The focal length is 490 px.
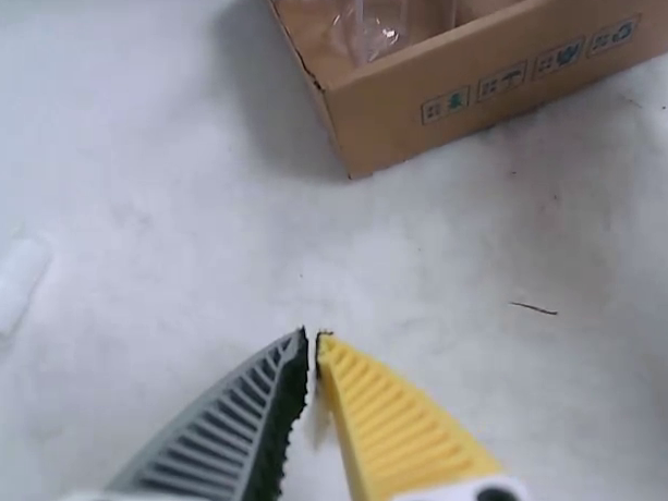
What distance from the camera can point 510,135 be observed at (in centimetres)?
18.6

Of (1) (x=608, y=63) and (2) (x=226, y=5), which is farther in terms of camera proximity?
(2) (x=226, y=5)

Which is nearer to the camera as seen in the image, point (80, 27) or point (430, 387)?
point (430, 387)

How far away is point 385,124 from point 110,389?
0.448 feet

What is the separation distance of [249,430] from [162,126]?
6.75 inches

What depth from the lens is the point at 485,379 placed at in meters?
0.15

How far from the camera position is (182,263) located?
0.20 metres

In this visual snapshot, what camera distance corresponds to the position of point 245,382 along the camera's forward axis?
111 millimetres

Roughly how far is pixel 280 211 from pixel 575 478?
132 mm

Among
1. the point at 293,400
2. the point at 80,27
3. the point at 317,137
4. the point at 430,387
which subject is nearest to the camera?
the point at 293,400

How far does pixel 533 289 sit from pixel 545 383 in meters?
0.03

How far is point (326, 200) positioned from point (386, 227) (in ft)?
0.09

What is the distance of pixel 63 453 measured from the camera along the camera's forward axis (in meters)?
0.17

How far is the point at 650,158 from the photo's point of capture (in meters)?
0.17

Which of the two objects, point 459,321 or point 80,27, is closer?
point 459,321

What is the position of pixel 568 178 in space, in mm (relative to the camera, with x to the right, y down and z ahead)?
(83, -26, 174)

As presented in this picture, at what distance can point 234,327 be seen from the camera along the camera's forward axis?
17.9 cm

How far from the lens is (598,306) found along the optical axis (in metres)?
0.15

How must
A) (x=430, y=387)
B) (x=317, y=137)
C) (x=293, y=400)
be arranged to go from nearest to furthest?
(x=293, y=400), (x=430, y=387), (x=317, y=137)

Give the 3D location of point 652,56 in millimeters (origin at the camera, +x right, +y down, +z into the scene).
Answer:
(119, -73, 183)

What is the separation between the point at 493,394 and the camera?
0.15 m

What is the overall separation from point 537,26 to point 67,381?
0.20 meters

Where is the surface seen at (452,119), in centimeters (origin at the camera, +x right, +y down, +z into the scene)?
(4.3, -4.7, 17.8)
